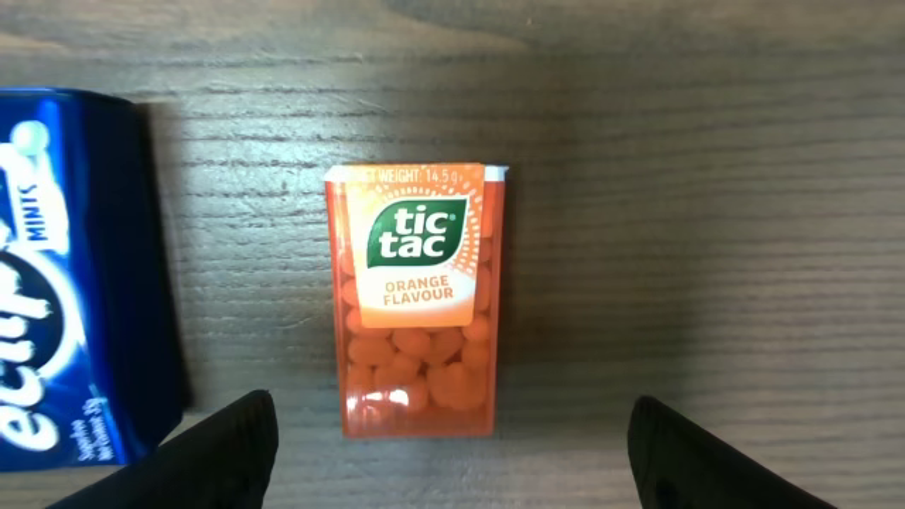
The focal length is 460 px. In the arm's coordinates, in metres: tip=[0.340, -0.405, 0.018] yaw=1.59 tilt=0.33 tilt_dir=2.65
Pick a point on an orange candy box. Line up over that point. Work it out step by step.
Orange candy box: at (417, 296)
Going straight down, the gripper lands at: (440, 406)
Offset right in the picture ≈ -0.004 m
Offset up in the picture ≈ 0.026 m
Picture right, in the arm's axes = (cos(yaw), sin(yaw)) = (cos(1.59), sin(1.59)) = (-0.019, 1.000)
Picture up, in the arm's axes = (-sin(yaw), cos(yaw)) = (-1.000, -0.019)
Move = offset right × picture right + offset up × picture up = -0.004 × (-0.019, 1.000) + 0.026 × (-1.000, -0.019) = (-0.026, -0.004) m
New position = tip + move = (0.340, -0.405) + (-0.026, -0.004) = (0.314, -0.409) m
Length of the move = √((-0.026)² + (-0.004)²) = 0.026 m
Lined up before moving (within 0.02 m)? 0.026 ≥ 0.02, so no
